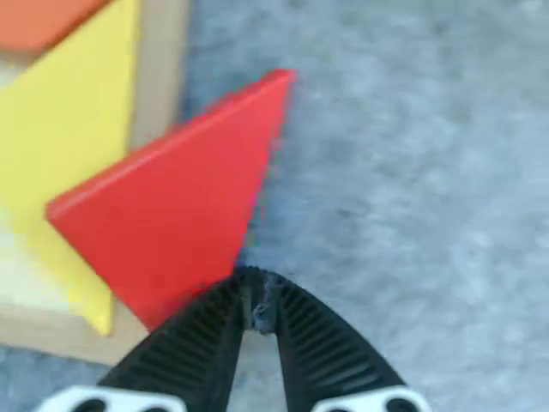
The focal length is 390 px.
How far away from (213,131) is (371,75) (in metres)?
0.050

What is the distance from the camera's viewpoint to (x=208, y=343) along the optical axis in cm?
9.3

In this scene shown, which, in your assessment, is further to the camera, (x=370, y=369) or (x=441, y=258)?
(x=441, y=258)

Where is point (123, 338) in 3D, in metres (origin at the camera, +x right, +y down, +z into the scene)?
(-0.050, 0.046, 0.132)

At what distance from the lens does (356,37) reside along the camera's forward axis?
11.6 centimetres

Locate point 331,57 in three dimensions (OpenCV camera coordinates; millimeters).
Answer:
(18, -43, 117)

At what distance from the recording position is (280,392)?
14.0 centimetres

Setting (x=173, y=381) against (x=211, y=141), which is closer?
(x=173, y=381)

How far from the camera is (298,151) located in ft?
0.405

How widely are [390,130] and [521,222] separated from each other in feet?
0.168

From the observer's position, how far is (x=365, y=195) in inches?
4.92

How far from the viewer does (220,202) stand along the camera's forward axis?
0.401ft

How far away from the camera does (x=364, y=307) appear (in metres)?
0.132

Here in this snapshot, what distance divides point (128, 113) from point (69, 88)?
1.8cm

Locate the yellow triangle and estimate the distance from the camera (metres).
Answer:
[60,129], 0.117 metres

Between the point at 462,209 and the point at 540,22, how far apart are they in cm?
5.9

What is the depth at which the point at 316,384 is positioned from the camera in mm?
82

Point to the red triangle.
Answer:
(172, 207)

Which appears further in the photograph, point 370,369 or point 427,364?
point 427,364
